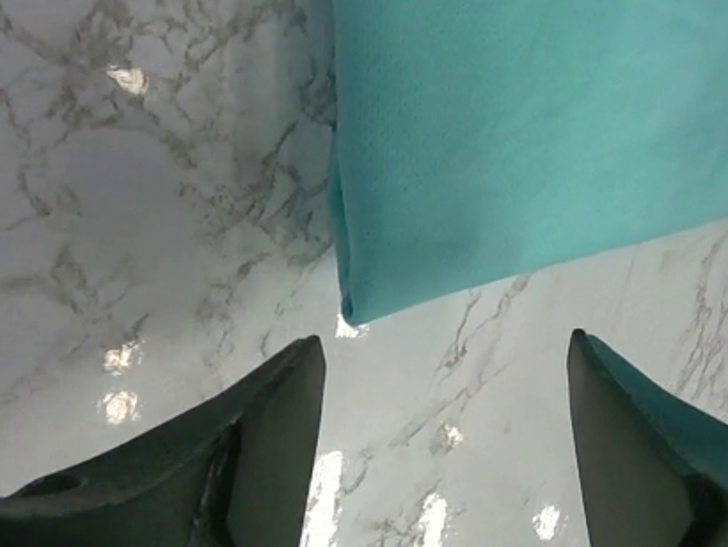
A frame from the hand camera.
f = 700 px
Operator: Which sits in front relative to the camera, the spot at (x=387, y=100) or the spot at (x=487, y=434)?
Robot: In the comparison between the spot at (x=387, y=100) and the spot at (x=487, y=434), the closer to the camera is the spot at (x=387, y=100).
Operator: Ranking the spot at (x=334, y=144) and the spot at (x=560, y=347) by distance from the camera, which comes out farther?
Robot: Given the spot at (x=334, y=144) and the spot at (x=560, y=347), the farther one from the lens is the spot at (x=560, y=347).
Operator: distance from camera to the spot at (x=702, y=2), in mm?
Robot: From where the picture was taken, the spot at (x=702, y=2) is about 181 millimetres away.
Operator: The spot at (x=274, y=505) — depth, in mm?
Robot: From the viewpoint of this photo, the spot at (x=274, y=505) is 110 millimetres away.
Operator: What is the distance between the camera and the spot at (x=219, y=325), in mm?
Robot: Judging by eye, the spot at (x=219, y=325) is 165 millimetres from the camera.
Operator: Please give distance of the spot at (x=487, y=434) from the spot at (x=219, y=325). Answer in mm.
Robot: From the spot at (x=487, y=434) to the spot at (x=219, y=325) it is 114 millimetres.
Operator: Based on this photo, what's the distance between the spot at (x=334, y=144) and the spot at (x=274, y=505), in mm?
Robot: The distance of the spot at (x=334, y=144) from the spot at (x=274, y=505) is about 85 millimetres.
